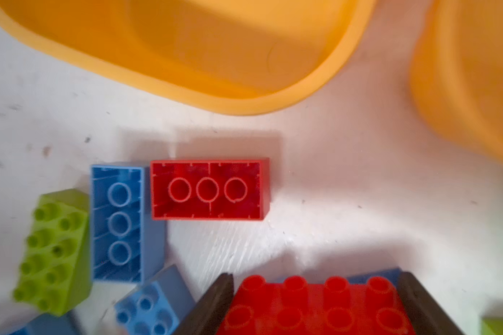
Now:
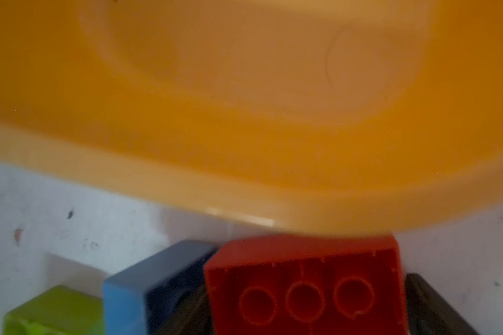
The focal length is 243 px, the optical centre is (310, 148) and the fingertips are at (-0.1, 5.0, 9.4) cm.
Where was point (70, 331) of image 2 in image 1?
[82, 208]
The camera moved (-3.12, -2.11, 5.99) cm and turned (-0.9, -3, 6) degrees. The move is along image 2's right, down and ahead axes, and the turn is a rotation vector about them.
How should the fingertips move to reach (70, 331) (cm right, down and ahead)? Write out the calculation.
In image 1: (82, 208)
Lens distortion: small
Without the rotation = (82, 208) rotated by (0.9, 3, -6) degrees = (113, 223)
Shift in y = 223 − 331 = -108 px
Pixels from centre = 223 − 148 = 75 px
Depth = (focal length × move down − pixels from centre × move ahead) / shift = (243 × (-2.11) − 75 × 5.99) / (-108) = (-512.73 − 449.25) / (-108) = -961.98 / (-108) = 8.9 cm
Right of the camera ≈ -8.8 cm
Down from the camera ≈ 6.3 cm
Offset = (right, down, depth) − fingertips = (-8.8, 6.3, 8.9) − (-0.1, 5.0, 9.4) = (-8.7, 1.3, -0.5) cm
If I closed now, would that point be between the fingertips? no
